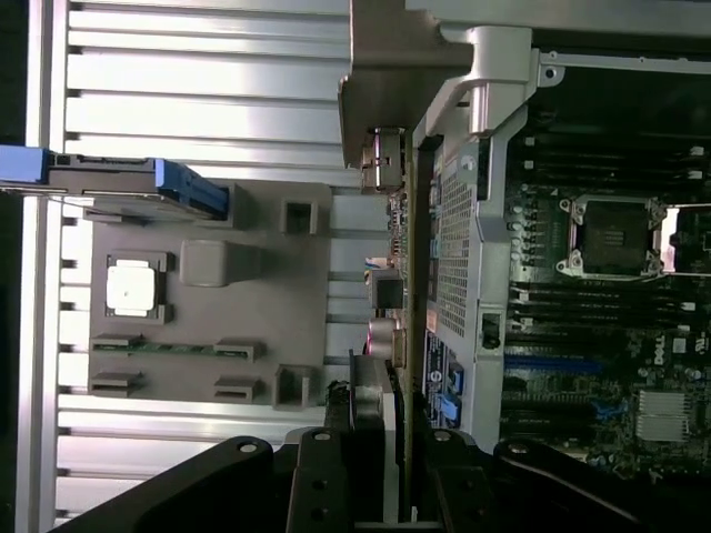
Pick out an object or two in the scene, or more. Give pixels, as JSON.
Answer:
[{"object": "gpu", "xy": [392, 332]}]

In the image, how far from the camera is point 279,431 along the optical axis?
16.16 inches

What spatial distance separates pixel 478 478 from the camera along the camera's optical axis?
3.42 inches

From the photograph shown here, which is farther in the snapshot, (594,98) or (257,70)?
(257,70)

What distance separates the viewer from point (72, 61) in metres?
0.404

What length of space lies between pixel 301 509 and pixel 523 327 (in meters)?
0.352

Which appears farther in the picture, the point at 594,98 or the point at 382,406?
the point at 594,98

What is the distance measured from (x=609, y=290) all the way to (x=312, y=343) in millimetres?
272

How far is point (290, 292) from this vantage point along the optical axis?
1.322ft

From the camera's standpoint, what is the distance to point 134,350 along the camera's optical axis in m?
0.377

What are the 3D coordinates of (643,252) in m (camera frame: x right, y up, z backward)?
(0.259, 0.017, -0.388)

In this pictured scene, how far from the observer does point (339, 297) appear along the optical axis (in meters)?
0.409

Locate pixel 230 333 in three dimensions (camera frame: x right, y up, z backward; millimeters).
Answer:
(-114, -57, -403)

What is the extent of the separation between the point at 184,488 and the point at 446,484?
0.166 feet

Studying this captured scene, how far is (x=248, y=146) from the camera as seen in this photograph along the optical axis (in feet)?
1.330

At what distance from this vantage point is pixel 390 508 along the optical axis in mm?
112

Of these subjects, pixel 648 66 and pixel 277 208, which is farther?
pixel 277 208

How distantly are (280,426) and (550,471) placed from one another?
35.3 cm
